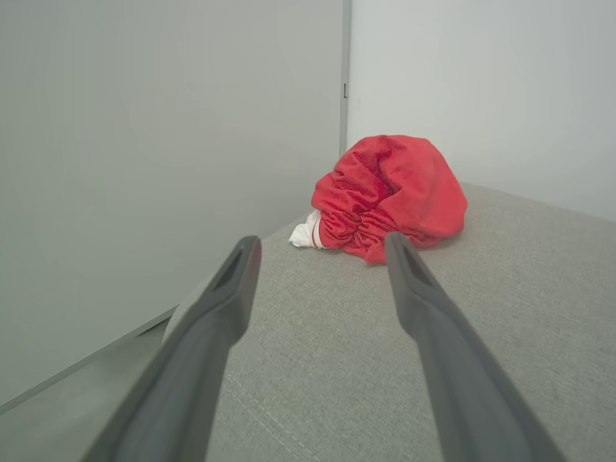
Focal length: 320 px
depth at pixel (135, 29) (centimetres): 46.3
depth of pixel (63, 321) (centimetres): 53.7
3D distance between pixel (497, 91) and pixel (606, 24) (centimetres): 19.9
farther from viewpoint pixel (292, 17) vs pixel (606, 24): pixel (292, 17)
